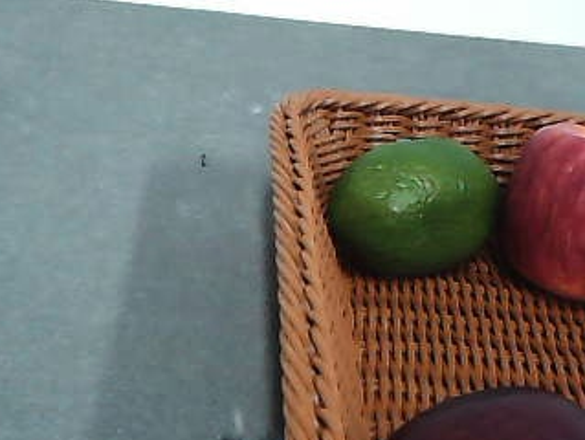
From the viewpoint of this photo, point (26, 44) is 60.0 centimetres away.
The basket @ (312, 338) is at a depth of 23.7 centimetres.
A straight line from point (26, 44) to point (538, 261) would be 41.1 centimetres long.
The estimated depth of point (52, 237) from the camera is 38.2 centimetres.
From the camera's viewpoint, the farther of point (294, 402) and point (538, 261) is point (538, 261).
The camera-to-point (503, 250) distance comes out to 37.4 centimetres.
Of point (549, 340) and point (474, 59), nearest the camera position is point (549, 340).
